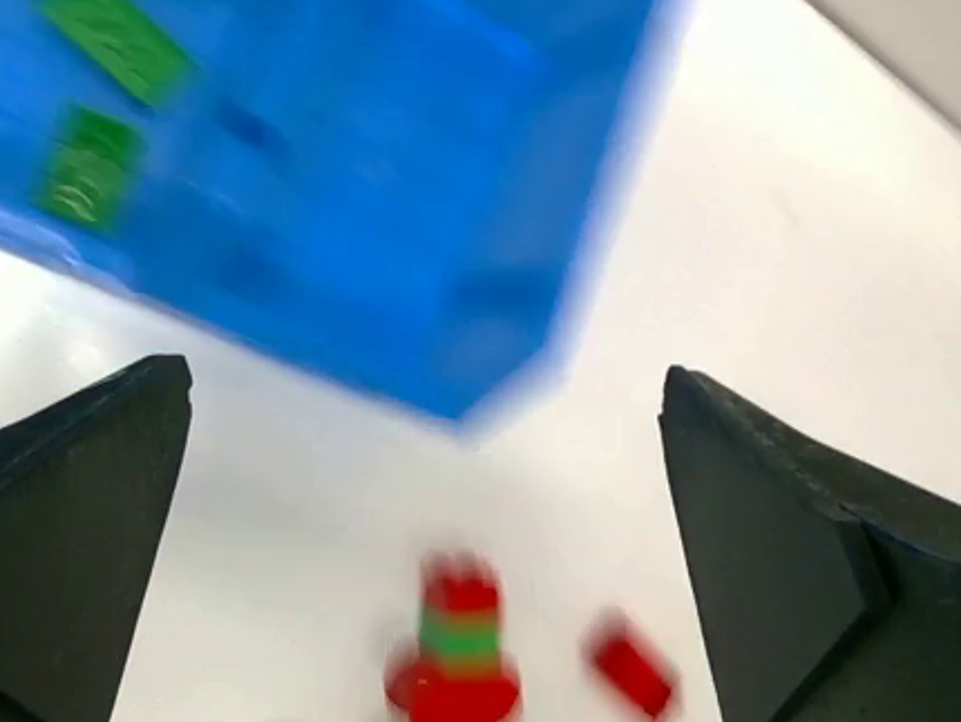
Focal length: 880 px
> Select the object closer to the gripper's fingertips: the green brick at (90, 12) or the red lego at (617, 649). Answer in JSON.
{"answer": "green brick"}
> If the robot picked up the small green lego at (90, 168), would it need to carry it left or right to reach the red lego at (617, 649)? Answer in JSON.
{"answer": "right"}
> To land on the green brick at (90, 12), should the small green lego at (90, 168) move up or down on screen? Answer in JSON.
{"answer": "up"}
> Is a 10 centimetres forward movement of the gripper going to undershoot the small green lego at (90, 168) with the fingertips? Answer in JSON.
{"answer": true}
